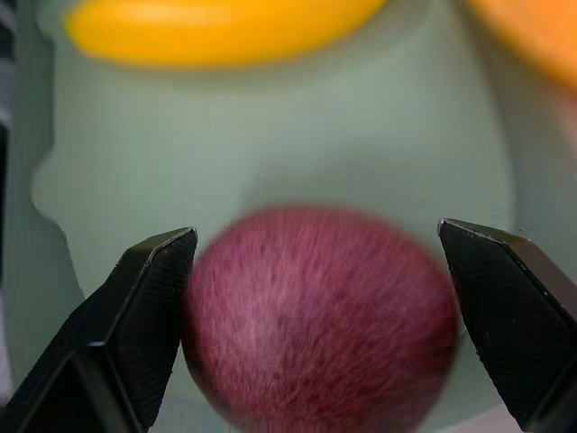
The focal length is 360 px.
pixel of the fruit	<320, 316>
the surface at <332, 341> depth (from camera)	7cm
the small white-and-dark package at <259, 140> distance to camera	No small white-and-dark package in this image
